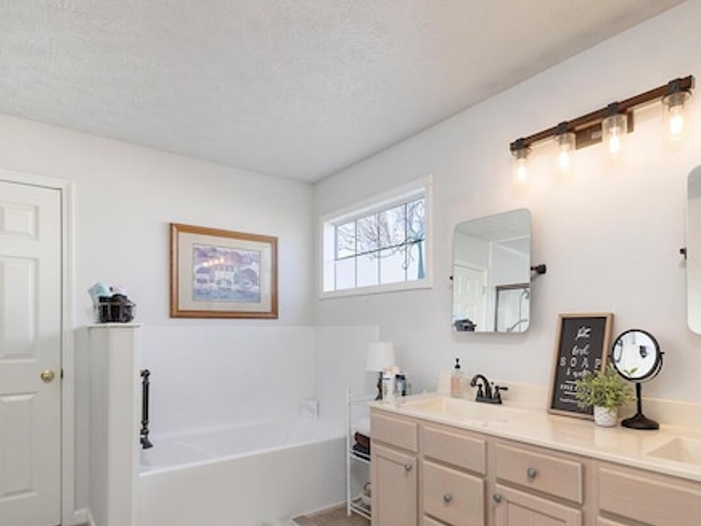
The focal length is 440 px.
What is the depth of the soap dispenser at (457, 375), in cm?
256.1
